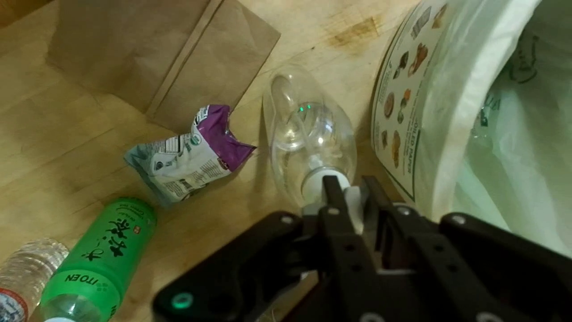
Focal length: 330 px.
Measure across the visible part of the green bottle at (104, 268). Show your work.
Physical size ≈ 6.3 cm
Endpoints: (74, 247), (128, 285)
Size in pixels = √((128 − 74)² + (285 − 247)²) = 66 px
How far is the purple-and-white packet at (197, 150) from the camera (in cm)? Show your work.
Physical size ≈ 11.3 cm
Endpoints: (144, 181), (230, 132)
Size in pixels = √((230 − 144)² + (181 − 132)²) = 99 px
Depth = focal length × physical size ÷ size in pixels = 330 × 11.3 ÷ 99 = 37.7 cm
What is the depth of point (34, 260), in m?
0.39
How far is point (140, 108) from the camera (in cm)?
38.4
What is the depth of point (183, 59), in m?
0.37
